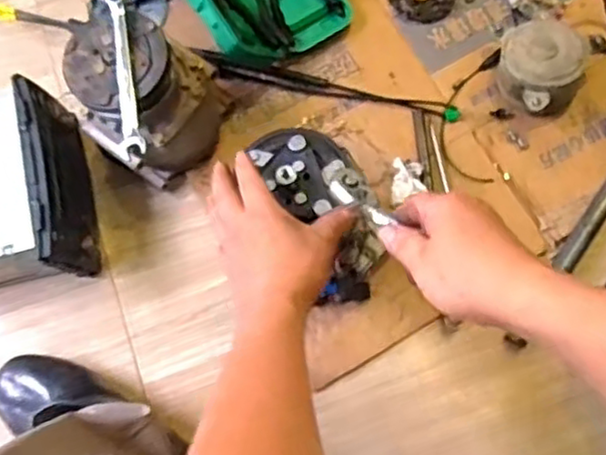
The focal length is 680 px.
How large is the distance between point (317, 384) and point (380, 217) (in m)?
0.334

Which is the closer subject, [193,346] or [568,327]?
[568,327]

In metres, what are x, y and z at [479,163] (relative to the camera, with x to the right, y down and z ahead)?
(0.218, -0.079, 0.836)

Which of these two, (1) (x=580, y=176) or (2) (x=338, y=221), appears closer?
(2) (x=338, y=221)

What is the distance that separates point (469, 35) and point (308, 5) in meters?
0.213

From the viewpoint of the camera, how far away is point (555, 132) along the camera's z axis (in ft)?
2.794

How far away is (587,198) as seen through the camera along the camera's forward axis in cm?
82.2

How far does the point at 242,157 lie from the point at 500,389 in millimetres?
407

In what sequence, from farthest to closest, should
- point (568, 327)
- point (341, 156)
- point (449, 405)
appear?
point (449, 405)
point (341, 156)
point (568, 327)

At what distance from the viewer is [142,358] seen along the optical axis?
2.629 ft

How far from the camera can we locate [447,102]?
0.860 m

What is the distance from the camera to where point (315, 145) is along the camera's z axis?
0.635 m

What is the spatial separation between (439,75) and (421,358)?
0.357 metres

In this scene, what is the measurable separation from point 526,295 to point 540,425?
0.445m

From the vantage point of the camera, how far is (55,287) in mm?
837

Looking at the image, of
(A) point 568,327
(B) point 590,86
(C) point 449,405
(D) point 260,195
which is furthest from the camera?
(B) point 590,86

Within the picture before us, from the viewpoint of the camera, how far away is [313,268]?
20.77 inches

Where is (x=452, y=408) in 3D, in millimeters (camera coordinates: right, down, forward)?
(171, 206, 771)

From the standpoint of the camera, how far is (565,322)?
0.363m

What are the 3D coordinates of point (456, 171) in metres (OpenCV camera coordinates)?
(0.188, -0.069, 0.831)

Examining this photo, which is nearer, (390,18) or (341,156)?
(341,156)

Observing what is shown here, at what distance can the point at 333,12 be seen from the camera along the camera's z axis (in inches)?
34.81

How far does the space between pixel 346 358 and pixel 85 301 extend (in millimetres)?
324
